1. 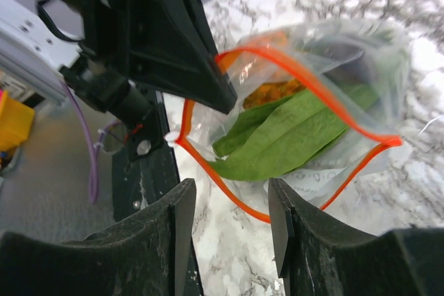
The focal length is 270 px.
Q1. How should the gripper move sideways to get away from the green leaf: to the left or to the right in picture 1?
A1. left

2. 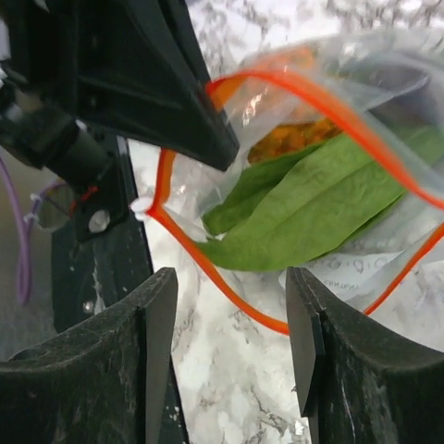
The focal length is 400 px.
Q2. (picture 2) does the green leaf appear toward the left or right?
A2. right

